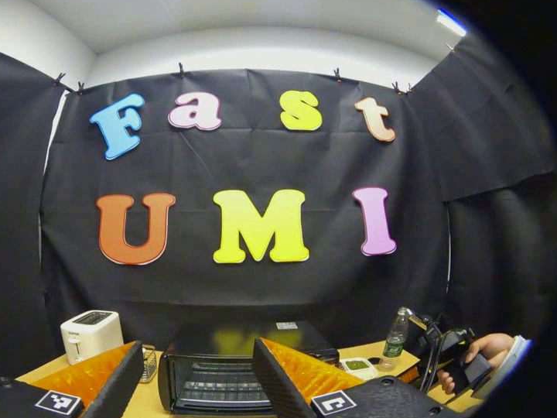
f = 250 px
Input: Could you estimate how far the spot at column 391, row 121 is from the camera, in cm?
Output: about 106 centimeters
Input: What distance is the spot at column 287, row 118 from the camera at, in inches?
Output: about 40 inches
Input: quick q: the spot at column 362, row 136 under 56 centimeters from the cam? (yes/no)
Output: no
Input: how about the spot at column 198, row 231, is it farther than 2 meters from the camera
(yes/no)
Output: no
